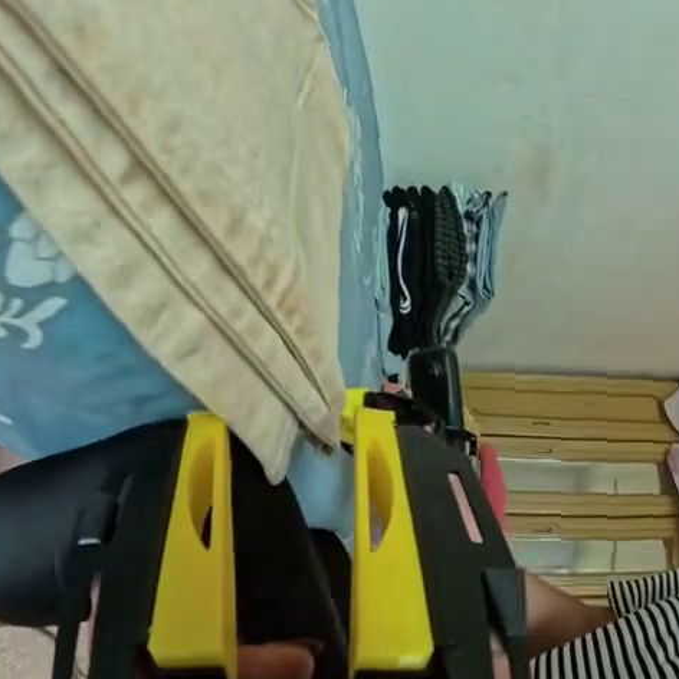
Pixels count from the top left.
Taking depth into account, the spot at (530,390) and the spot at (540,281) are 0.854 meters apart.
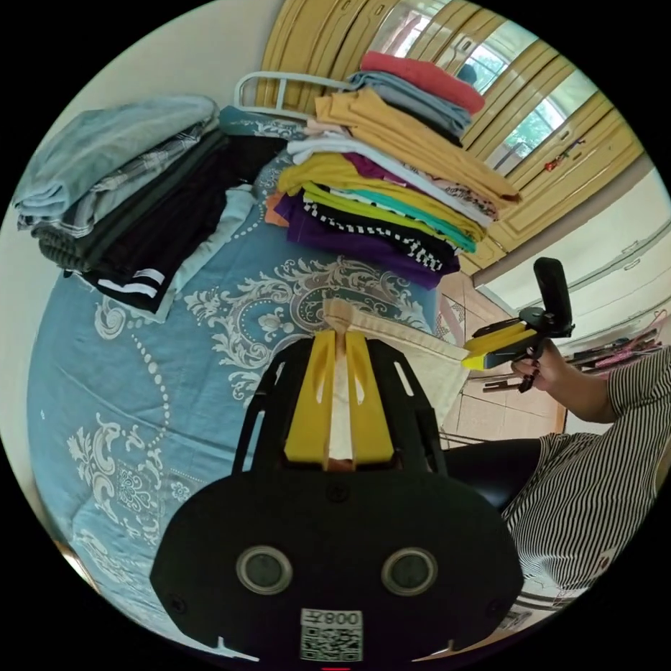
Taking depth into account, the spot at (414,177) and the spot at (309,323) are 0.393 meters apart.
